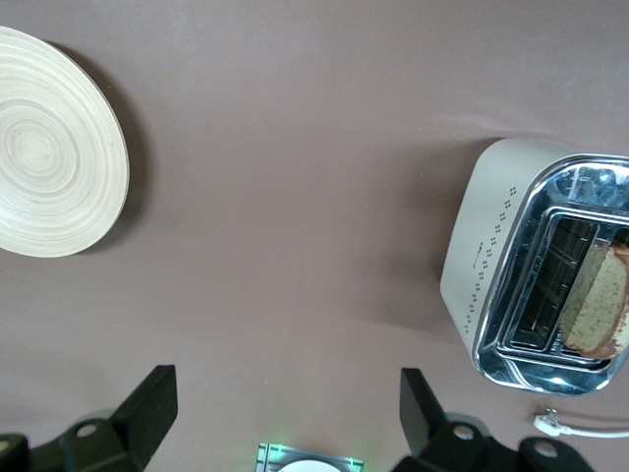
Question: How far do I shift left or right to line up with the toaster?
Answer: 21.0 cm right, approximately.

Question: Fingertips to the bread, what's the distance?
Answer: Close to 31.4 cm.

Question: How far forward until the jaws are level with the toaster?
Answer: 17.4 cm forward.

